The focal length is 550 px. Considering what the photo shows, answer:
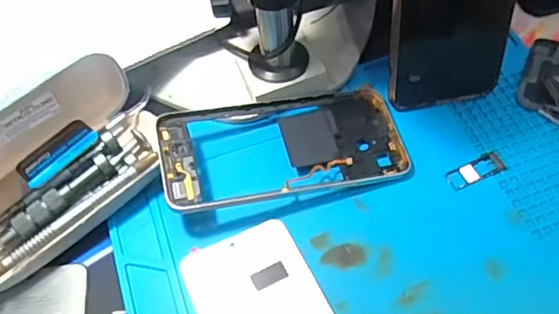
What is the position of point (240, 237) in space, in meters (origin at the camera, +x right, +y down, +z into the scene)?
(-0.026, 0.053, 0.361)

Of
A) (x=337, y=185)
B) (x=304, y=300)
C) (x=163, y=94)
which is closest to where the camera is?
(x=304, y=300)

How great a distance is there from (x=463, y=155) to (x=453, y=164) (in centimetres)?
1.0

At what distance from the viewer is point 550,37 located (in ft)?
1.445

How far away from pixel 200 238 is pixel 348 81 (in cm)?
16.6

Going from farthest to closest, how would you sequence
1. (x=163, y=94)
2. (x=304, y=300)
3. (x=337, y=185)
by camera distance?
(x=163, y=94)
(x=337, y=185)
(x=304, y=300)

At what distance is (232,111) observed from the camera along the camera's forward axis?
1.286ft

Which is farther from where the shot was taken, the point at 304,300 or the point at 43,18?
the point at 43,18

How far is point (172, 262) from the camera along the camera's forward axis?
1.153ft

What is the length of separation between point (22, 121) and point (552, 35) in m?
0.400

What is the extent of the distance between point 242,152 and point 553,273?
21.9cm

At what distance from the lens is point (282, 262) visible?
1.133 ft

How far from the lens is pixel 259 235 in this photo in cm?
36.0

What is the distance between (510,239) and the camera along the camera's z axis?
0.349 m

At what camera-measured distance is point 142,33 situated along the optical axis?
404 mm

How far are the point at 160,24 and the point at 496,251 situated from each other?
0.914 ft

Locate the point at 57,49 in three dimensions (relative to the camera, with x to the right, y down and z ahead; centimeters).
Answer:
(-15.7, -7.6, 39.6)

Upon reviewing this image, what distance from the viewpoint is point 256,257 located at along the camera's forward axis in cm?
35.1

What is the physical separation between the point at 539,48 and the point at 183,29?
0.894ft

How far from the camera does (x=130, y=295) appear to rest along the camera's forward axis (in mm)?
339

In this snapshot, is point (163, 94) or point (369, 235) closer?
point (369, 235)

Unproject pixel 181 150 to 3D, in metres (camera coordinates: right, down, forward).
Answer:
(-0.066, -0.004, 0.369)
